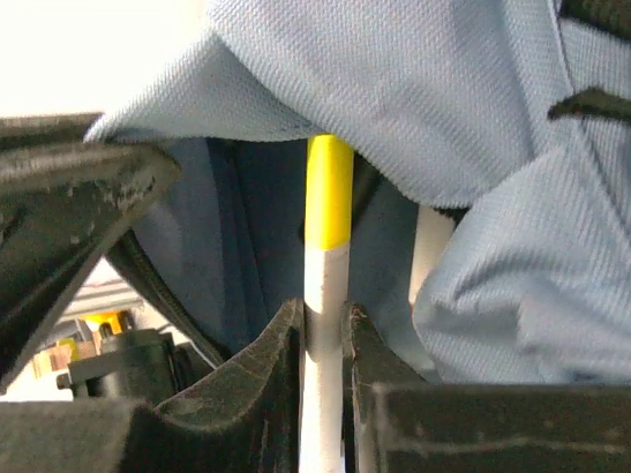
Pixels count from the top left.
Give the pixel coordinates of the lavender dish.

Not visible

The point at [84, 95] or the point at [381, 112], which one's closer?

The point at [381, 112]

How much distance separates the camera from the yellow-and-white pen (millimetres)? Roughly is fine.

About 131 millimetres

